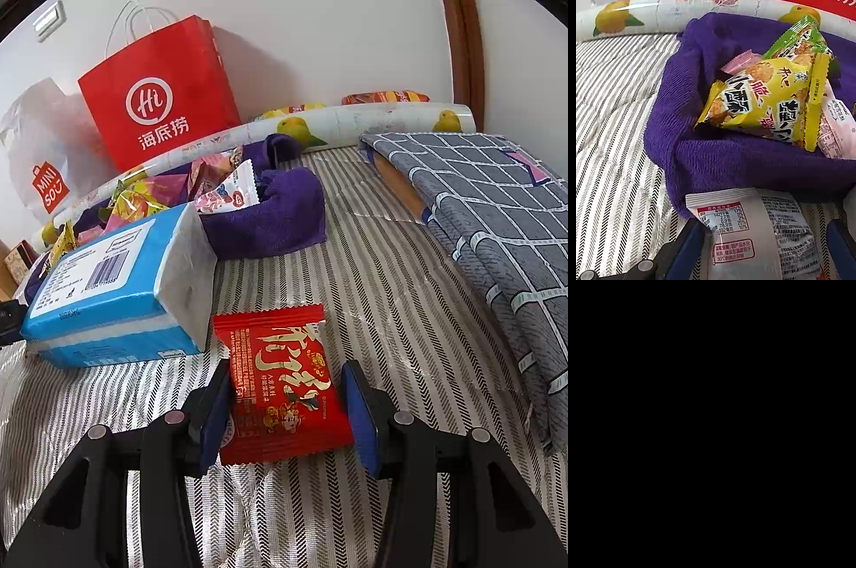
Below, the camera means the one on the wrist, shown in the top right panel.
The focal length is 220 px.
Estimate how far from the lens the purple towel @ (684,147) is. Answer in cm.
10.7 centimeters
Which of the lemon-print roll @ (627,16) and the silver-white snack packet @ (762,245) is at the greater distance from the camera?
the lemon-print roll
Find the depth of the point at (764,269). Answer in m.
0.087 meters
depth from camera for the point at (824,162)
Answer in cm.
10.9 centimeters
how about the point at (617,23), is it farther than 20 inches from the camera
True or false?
false
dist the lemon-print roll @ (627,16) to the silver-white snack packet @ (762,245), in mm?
298 millimeters
